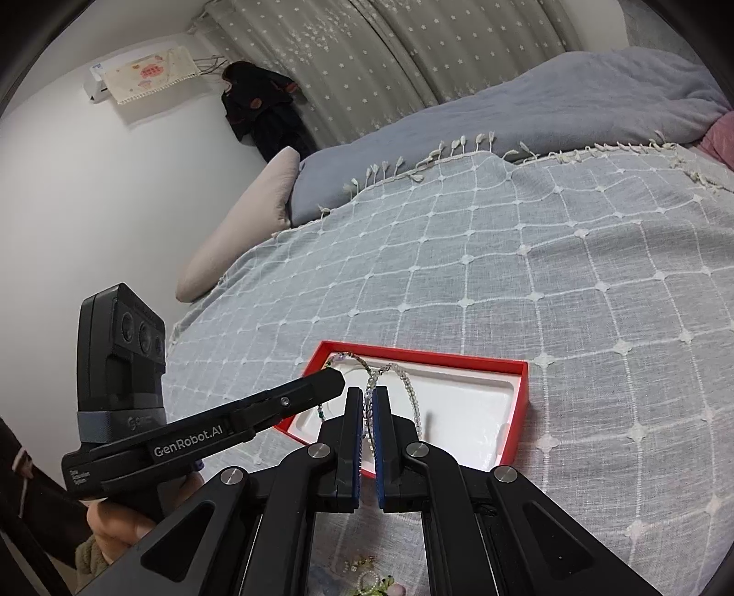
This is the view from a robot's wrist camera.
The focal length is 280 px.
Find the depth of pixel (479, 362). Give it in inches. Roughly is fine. Roughly 7 in from the viewpoint.
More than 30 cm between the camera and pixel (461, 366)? no
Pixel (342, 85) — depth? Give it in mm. Close to 1507 mm.
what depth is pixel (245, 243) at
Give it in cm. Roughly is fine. Roughly 79 cm.
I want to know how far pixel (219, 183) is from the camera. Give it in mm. About 1608 mm.
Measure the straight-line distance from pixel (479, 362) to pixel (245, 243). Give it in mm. Best guess: 811 mm.
